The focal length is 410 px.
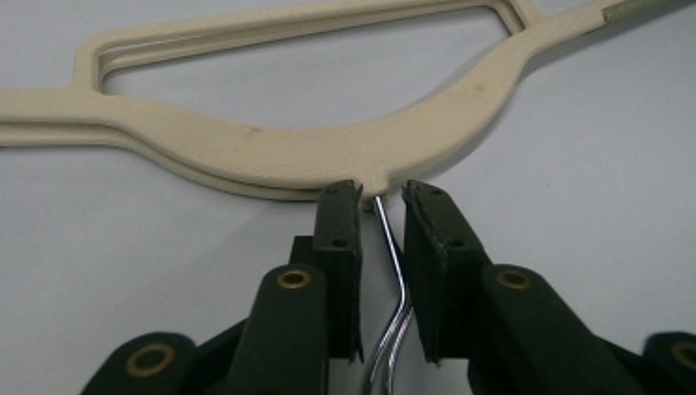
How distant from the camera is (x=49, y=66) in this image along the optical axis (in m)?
0.130

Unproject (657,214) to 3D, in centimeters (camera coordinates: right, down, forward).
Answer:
(9.2, 0.5, 12.2)

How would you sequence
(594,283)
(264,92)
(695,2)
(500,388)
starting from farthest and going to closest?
(695,2)
(264,92)
(594,283)
(500,388)

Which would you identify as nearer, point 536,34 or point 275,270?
point 275,270

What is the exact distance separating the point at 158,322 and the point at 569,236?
11.3 cm

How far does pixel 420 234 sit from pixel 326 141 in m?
0.041

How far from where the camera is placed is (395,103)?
0.439ft

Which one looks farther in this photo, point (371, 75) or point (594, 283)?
point (371, 75)

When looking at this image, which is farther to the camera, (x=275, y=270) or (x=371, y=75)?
(x=371, y=75)

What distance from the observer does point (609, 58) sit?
149mm

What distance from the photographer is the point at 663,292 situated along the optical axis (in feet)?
0.367

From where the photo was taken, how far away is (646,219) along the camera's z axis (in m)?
0.121

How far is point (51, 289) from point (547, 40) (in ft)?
0.560

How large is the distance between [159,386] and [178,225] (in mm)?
65

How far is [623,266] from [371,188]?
77mm

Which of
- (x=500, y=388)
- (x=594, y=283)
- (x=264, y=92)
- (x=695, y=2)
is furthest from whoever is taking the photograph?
(x=695, y=2)

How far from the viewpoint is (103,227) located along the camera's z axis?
4.27 inches

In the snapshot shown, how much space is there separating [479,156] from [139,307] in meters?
0.105

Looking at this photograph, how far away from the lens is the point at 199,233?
11.0cm

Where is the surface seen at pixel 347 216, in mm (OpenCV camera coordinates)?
(0, 4, 82)

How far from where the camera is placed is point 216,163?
11.2cm

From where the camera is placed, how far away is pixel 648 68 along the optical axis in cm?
14.9

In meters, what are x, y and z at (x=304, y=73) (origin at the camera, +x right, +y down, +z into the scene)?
(-0.015, -0.042, 0.137)
